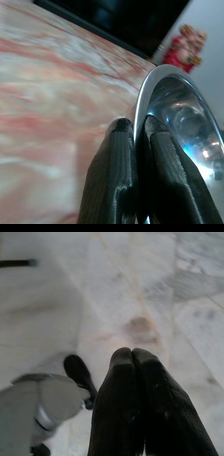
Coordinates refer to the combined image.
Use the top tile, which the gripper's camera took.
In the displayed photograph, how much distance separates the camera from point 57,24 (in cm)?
64.9

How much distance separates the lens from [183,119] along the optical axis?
0.188m

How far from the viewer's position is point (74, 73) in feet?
1.423

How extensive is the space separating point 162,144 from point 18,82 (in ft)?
1.012

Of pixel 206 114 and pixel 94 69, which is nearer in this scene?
pixel 206 114

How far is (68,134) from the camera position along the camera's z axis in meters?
0.282

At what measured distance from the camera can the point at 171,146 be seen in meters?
0.068

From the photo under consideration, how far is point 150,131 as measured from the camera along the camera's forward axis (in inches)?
3.16

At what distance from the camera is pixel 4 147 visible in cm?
21.8

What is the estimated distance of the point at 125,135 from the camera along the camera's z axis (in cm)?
7.2

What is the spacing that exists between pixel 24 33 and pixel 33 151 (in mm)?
355

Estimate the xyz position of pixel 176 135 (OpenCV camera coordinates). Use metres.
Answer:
(0.064, 0.023, 0.187)

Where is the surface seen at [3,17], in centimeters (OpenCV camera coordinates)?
(-27.2, -23.7, 48.1)

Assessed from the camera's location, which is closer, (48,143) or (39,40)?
(48,143)

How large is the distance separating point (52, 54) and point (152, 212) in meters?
0.453

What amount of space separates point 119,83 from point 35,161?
1.132 ft

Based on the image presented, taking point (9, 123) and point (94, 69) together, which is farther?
point (94, 69)

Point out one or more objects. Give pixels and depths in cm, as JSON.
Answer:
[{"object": "steel bowl", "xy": [189, 135], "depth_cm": 19.5}]
